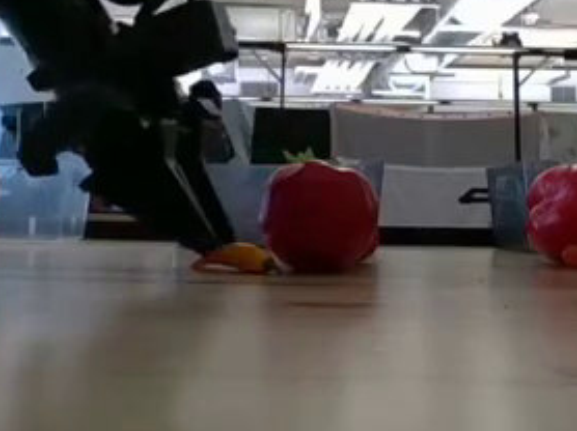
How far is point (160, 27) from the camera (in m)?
0.376
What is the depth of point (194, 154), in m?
0.422
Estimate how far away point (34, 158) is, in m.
0.322
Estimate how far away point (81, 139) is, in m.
0.319
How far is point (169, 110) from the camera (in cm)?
42.4
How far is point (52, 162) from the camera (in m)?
0.320
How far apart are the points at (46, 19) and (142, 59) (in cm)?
6.3
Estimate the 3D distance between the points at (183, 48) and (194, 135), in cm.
6.9
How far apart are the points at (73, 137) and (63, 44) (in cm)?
9.4
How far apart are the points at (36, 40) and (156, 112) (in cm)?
8.1
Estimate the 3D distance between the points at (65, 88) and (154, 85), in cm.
8.3
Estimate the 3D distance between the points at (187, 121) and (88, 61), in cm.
11.2
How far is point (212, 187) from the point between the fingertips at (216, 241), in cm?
3.7
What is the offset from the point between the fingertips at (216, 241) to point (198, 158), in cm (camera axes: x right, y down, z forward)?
-1.3, -4.8, 2.3
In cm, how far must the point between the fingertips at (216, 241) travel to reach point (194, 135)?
6.9
